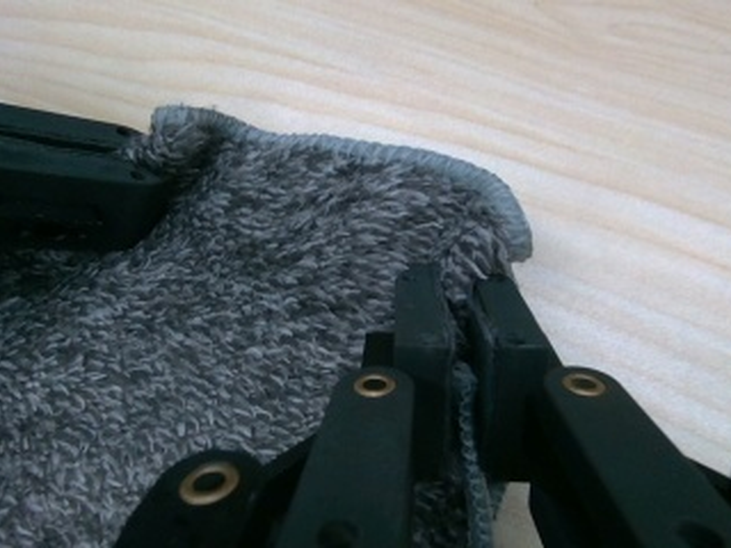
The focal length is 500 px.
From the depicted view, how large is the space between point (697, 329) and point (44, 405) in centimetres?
13.6

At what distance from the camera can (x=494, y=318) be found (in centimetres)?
7.5

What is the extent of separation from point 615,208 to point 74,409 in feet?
0.423

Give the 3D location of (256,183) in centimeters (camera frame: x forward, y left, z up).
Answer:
(11.1, 2.4, 2.0)

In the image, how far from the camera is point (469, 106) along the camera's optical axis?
0.147m

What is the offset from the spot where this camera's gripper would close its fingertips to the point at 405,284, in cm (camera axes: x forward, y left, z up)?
(-2.4, 1.1, 0.5)

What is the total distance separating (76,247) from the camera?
0.103 metres

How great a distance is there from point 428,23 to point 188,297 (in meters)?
0.124

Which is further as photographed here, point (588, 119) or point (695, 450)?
point (588, 119)

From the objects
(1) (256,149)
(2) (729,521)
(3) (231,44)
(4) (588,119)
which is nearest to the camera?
(2) (729,521)

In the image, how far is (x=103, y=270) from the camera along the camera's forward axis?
10.6 cm

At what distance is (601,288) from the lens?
0.115m

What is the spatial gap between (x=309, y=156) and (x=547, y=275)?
6.3 cm

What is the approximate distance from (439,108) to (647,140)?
6.0cm

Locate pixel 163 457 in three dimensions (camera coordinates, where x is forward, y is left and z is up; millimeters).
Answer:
(90, 35, -32)

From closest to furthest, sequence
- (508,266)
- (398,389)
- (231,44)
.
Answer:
(398,389)
(508,266)
(231,44)

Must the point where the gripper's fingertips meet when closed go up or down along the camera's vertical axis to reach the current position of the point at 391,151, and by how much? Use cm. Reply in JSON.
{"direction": "up", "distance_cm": 3.2}

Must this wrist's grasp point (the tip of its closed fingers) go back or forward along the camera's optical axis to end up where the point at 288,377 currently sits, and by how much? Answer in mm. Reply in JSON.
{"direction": "back", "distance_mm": 19}

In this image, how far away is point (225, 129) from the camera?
114 millimetres

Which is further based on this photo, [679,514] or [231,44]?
[231,44]

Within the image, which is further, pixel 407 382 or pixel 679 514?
pixel 407 382

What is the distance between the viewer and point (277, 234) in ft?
0.340

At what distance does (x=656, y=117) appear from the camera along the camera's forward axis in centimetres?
13.6

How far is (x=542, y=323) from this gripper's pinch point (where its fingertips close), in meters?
0.024

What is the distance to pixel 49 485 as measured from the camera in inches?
3.55

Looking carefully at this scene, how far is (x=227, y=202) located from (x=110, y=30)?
120 millimetres

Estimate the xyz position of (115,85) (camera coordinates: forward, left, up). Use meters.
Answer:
(0.170, 0.082, 0.062)
